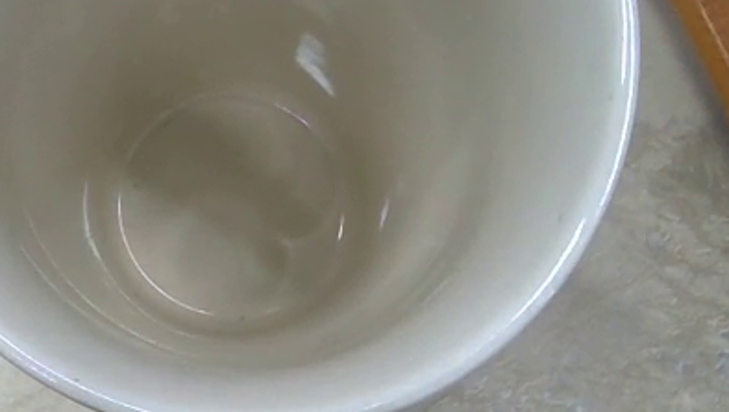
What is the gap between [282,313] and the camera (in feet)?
0.68

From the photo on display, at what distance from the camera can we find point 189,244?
205mm

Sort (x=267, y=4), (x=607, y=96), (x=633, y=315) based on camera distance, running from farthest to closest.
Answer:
(x=633, y=315)
(x=267, y=4)
(x=607, y=96)

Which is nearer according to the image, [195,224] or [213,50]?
[213,50]

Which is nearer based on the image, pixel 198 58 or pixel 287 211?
pixel 198 58

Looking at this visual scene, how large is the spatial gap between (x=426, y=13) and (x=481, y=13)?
0.01 m

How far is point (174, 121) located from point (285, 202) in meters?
0.04

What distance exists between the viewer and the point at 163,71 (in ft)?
0.58

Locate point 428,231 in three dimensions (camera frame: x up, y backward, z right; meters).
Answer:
(-0.005, -0.163, 0.012)

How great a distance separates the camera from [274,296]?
20.9 cm

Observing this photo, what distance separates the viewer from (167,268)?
7.97 inches

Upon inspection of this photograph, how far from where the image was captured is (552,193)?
0.11 m

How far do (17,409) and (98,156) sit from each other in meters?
0.10

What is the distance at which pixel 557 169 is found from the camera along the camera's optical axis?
113 millimetres

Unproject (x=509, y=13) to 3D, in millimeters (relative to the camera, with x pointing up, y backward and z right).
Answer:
(28, -128, 21)

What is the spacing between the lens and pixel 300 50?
0.590ft

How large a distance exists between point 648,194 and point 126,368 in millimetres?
226

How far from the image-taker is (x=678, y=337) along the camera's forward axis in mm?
275

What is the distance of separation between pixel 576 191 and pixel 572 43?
0.02 metres

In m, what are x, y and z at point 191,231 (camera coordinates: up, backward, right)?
(-0.007, -0.206, -0.045)

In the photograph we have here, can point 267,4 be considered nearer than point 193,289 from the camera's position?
Yes

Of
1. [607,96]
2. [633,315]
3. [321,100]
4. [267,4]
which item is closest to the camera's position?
[607,96]
